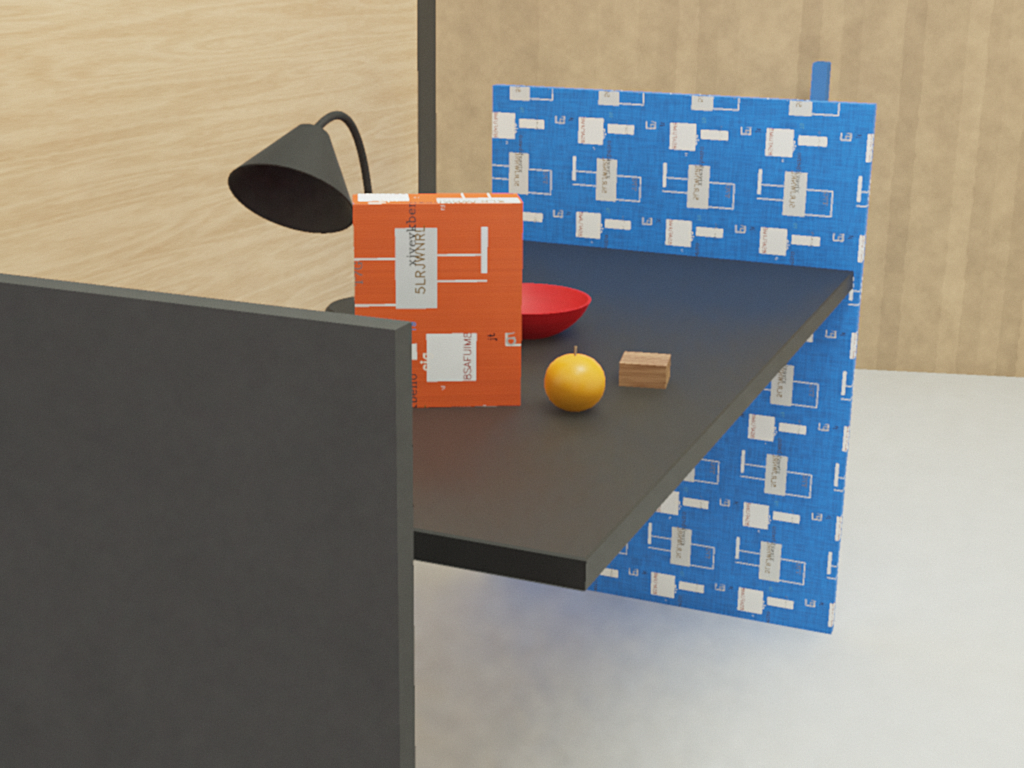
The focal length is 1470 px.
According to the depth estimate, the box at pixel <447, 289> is 153 cm from the camera.
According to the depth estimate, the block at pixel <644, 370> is 164 cm from the camera.
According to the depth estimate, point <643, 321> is 193 cm from the camera.
